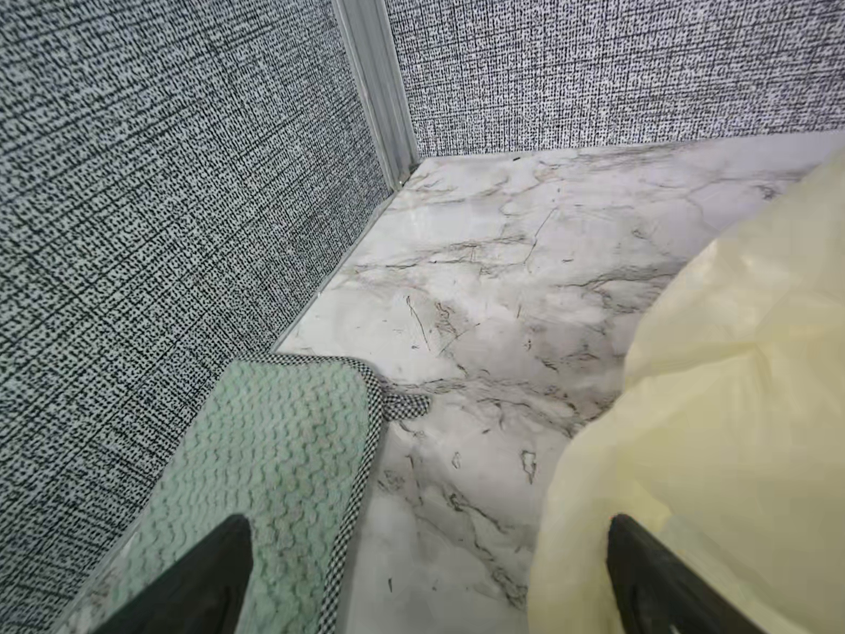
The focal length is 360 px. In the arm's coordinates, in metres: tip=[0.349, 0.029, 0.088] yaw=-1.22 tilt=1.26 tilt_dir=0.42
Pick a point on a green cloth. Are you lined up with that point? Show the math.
Green cloth: at (283, 445)
Where the gripper would land if lowered vertically: (463, 600)
Offset right in the picture ≈ -0.093 m
Offset up in the picture ≈ 0.069 m
Picture right, in the arm's axes = (cos(yaw), sin(yaw)) = (cos(-1.22), sin(-1.22)) = (0.344, -0.939)
Picture up, in the arm's axes = (-sin(yaw), cos(yaw)) = (0.939, 0.344)
Move = offset right × picture right + offset up × picture up = -0.093 × (0.344, -0.939) + 0.069 × (0.939, 0.344) = (0.033, 0.111) m
Goal = tip + move = (0.349, 0.029) + (0.033, 0.111) = (0.382, 0.140) m
Distance to move = √(0.033² + 0.111²) = 0.116 m
Lined up (within 0.02 m)? 0.116 ≥ 0.02, so no
